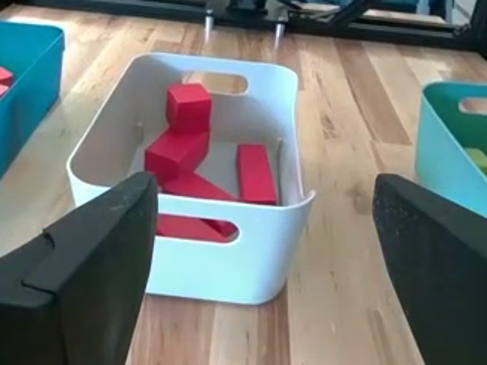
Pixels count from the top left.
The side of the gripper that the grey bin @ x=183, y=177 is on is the left.
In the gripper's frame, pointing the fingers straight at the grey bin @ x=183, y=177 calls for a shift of 0.05 metres to the left and 0.12 metres down.
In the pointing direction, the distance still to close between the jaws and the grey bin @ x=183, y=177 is 0.23 metres.
